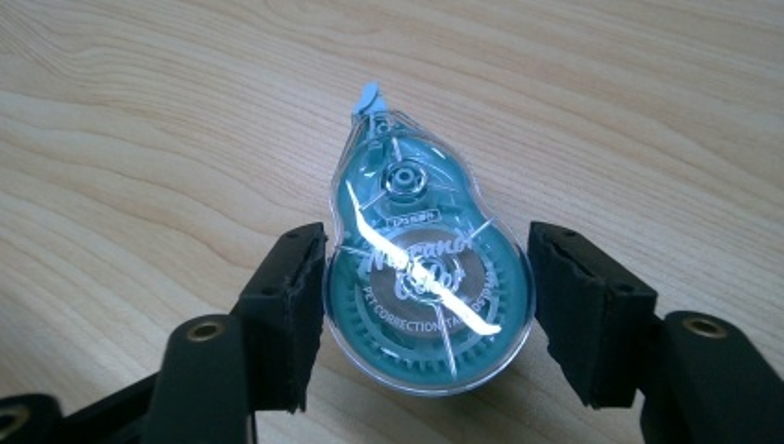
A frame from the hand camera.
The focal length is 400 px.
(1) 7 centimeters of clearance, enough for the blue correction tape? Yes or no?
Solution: yes
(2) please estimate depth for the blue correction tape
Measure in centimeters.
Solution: approximately 7.9 centimeters
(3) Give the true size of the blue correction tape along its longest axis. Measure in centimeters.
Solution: approximately 5.7 centimeters
